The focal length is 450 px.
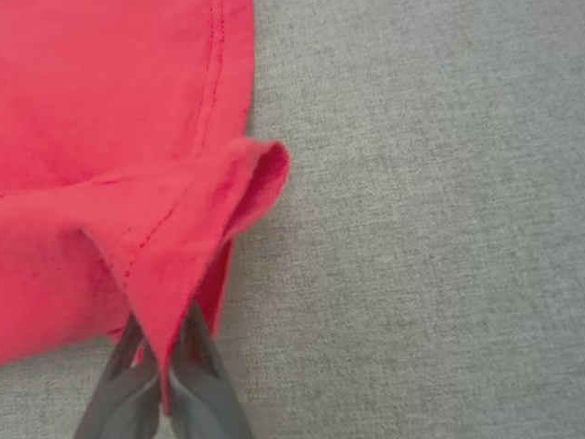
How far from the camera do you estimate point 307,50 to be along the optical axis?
0.188 metres

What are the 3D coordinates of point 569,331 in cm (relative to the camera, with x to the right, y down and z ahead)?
(6.7, 2.8, 12.5)

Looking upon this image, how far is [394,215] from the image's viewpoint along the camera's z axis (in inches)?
5.70

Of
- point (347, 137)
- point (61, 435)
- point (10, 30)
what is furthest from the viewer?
point (10, 30)

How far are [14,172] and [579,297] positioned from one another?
0.611 ft

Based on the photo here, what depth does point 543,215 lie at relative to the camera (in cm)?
14.2

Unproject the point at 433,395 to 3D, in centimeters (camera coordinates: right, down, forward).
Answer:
(3.5, 4.4, 11.8)

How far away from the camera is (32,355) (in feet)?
0.422

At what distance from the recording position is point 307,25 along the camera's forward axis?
197 mm

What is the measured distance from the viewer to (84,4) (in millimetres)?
222

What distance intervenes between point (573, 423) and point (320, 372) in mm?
58

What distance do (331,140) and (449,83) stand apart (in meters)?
0.043

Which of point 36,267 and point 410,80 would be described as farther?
point 410,80

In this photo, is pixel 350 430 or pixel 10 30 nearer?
pixel 350 430

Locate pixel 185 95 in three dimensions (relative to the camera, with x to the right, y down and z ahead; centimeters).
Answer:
(-4.1, -4.8, 17.8)

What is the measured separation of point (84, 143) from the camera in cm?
17.0

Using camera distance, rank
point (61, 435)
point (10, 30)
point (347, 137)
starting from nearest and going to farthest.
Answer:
point (61, 435) < point (347, 137) < point (10, 30)

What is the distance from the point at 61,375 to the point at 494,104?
0.524 feet

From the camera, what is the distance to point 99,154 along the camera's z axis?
0.547 ft

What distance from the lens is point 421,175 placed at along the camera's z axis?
5.97 inches

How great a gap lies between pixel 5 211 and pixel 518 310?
14.7 cm

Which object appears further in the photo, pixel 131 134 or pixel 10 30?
pixel 10 30

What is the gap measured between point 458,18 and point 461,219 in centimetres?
8.5
